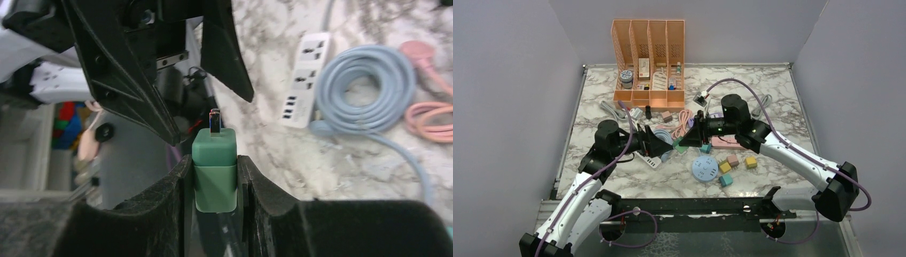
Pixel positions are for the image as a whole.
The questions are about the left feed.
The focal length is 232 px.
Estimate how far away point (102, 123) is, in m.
0.824
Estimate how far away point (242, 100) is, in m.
0.470
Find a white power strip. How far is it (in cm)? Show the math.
Position in the image: (305, 80)
Opposite edges: (293, 127), (317, 32)
Apparent size = sqrt((317 - 293)**2 + (127 - 32)**2) = 98 px
Real size ~ 15.7 cm
Distance = focal length * real size / apparent size = 232 * 15.7 / 98 = 37.2 cm
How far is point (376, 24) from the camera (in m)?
0.346
